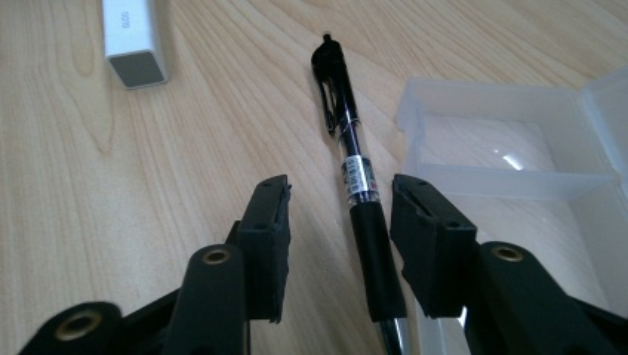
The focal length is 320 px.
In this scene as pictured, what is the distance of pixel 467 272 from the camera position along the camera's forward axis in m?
0.068

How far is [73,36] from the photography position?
0.526 ft

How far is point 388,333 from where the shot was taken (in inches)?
3.26

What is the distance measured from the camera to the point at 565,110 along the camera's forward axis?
144 mm

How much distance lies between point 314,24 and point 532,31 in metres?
0.125

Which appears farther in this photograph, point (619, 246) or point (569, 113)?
point (569, 113)

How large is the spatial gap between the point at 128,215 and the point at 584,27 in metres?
0.257

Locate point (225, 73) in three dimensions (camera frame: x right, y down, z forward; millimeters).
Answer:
(-42, -50, 154)

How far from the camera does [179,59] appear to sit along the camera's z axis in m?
0.156

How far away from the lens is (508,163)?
0.138 m

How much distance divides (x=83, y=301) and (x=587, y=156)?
0.645 ft

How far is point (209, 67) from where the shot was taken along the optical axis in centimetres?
15.5

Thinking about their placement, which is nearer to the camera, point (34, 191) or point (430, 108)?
point (34, 191)

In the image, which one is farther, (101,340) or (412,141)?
(412,141)

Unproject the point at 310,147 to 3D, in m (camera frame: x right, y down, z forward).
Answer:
(-0.001, -0.013, 0.136)

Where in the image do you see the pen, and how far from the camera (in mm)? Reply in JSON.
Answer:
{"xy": [354, 173], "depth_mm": 104}

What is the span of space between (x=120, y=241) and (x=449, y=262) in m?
0.106

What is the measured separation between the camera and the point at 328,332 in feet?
0.334
